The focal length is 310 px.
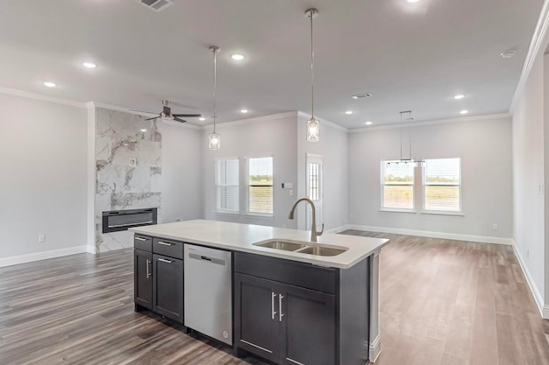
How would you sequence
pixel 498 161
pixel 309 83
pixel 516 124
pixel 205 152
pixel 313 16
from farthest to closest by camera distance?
pixel 205 152
pixel 498 161
pixel 516 124
pixel 309 83
pixel 313 16

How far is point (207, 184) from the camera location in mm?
8383

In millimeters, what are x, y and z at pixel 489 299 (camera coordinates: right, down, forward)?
(2579, 1407, 3700)

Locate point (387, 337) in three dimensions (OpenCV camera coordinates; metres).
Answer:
(1.03, 1.42, 2.82)

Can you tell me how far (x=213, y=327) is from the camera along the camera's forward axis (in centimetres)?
265

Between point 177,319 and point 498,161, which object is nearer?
point 177,319

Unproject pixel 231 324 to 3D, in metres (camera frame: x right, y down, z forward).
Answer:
(-0.35, 1.16, 2.53)

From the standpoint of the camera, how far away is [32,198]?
17.7 ft

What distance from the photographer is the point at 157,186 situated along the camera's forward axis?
714 cm

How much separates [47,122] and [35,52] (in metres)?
2.41

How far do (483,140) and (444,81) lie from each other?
3.27 meters

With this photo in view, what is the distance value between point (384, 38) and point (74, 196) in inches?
235

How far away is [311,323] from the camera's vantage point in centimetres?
209

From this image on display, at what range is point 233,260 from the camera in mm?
2514

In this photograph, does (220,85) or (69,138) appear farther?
(69,138)

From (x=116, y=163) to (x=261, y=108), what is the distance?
126 inches

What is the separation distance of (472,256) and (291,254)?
16.7 ft

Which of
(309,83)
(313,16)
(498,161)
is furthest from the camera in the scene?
(498,161)

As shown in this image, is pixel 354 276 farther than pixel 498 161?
No

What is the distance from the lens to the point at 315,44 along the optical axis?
133 inches

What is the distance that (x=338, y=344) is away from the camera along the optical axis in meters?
1.98

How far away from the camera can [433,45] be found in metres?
3.39

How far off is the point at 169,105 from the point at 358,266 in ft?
17.0
